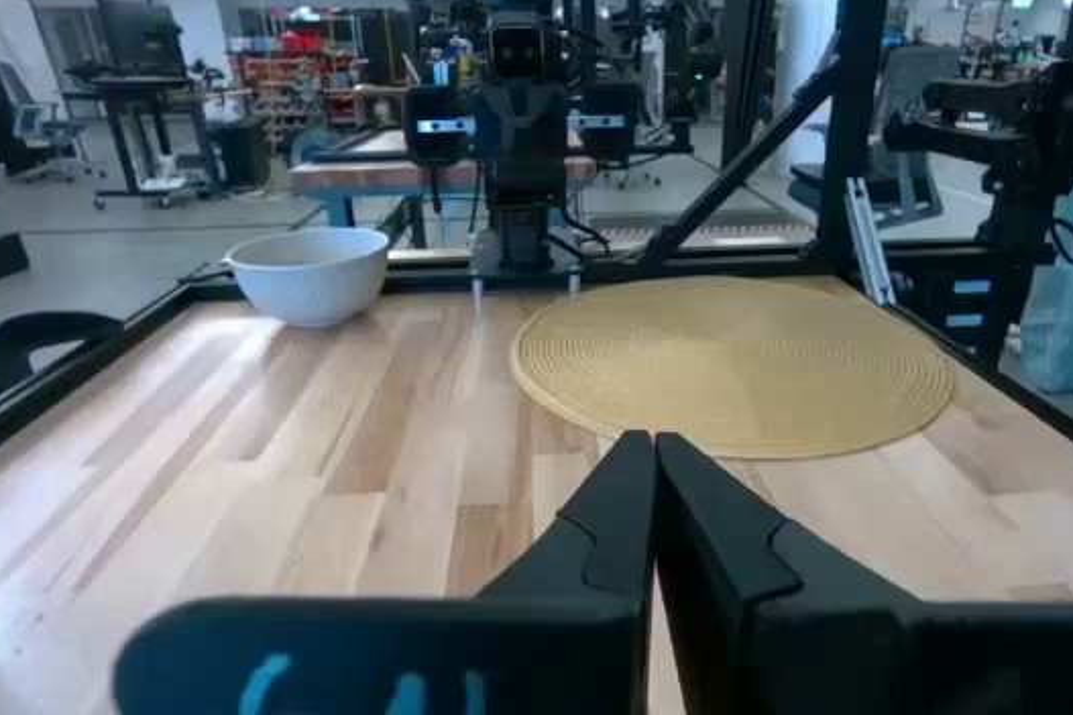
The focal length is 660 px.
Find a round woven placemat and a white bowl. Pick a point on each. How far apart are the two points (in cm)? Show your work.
Round woven placemat: pixel (766, 367), depth ≈ 55.5 cm
White bowl: pixel (308, 273), depth ≈ 61.1 cm
Difference across the image ≈ 42.0 cm
Depth difference = 61.1 − 55.5 = 5.6 cm
Distance = √(difference across the image² + depth difference²) = √(42.0² + 5.6²) = 42.4 cm
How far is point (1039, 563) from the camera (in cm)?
33.9
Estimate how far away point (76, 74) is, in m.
3.95
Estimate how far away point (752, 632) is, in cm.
6.0
